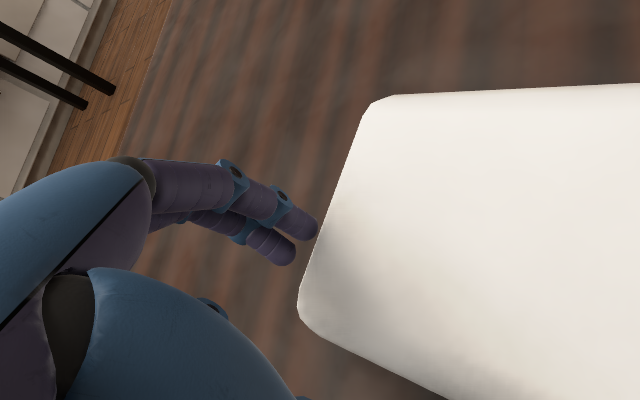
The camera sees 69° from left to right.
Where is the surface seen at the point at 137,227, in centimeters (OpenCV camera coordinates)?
(-4.3, 0.6, 10.9)

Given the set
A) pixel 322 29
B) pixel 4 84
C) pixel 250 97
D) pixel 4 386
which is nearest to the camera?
pixel 4 386

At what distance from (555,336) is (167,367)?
10.8cm

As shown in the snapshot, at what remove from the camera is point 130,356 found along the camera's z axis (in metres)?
0.078

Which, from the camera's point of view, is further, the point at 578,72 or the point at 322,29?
the point at 322,29

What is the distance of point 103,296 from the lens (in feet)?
0.264

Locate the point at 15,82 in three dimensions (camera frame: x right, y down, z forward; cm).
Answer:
(-143.8, -55.5, 221.0)

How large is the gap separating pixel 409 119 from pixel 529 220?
7.1 centimetres

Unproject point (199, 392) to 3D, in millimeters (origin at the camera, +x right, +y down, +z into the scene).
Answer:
(-21, 34, 82)

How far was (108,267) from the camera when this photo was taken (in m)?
0.096

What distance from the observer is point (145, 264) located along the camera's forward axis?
0.380m

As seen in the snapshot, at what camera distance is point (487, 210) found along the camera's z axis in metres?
0.161

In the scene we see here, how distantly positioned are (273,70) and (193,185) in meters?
0.229

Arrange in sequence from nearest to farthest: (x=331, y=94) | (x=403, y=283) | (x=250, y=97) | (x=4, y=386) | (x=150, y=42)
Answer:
(x=4, y=386) < (x=403, y=283) < (x=331, y=94) < (x=250, y=97) < (x=150, y=42)

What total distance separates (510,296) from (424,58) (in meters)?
0.156

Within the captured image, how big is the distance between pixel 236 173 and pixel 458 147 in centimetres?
8.7

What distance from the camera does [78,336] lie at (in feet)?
0.251

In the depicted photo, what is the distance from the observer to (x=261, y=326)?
265 millimetres

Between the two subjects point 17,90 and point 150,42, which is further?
point 17,90

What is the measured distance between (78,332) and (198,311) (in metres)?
0.021

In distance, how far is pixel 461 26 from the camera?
24.9 centimetres

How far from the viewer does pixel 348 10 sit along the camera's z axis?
0.324 m

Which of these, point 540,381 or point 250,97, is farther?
point 250,97
